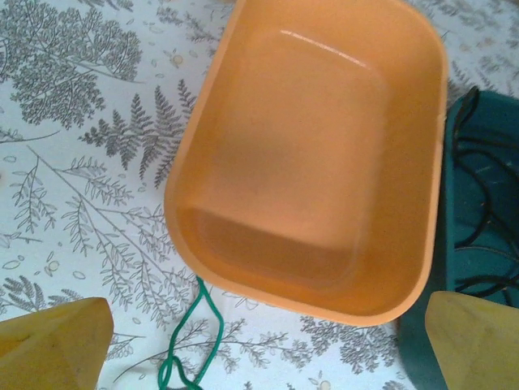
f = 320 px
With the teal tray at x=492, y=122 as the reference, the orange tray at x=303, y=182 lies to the left in the picture.
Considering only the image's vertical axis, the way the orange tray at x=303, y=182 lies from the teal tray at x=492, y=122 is down.
